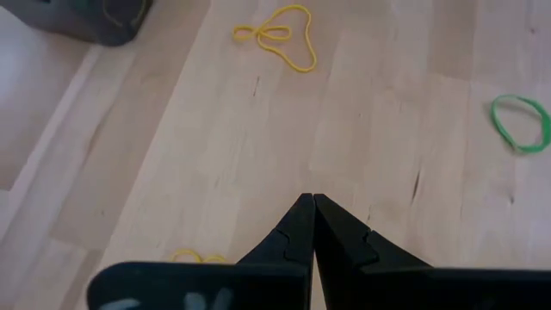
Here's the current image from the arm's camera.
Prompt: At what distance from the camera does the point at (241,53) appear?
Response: Approx. 278 mm.

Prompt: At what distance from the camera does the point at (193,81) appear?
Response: Approx. 265 mm.

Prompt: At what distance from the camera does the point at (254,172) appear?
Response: Approx. 243 mm.

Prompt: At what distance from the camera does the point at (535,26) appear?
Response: Approx. 309 mm.

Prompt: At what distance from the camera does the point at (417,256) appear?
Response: Approx. 230 mm.

